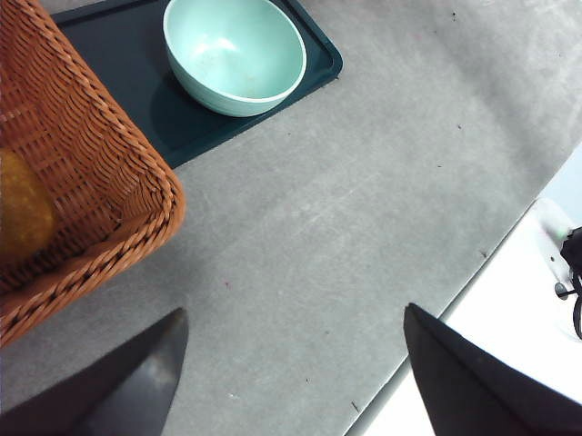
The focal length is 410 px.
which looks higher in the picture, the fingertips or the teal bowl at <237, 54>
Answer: The teal bowl at <237, 54>.
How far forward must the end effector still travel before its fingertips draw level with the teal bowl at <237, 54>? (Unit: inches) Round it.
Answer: 13 inches.
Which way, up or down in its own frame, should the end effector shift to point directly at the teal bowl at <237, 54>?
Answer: Up.
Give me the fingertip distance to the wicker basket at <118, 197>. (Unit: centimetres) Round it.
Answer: 22 centimetres.
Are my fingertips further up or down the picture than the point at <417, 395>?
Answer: Up.
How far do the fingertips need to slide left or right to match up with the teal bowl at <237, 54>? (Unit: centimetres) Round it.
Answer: 6 centimetres left.
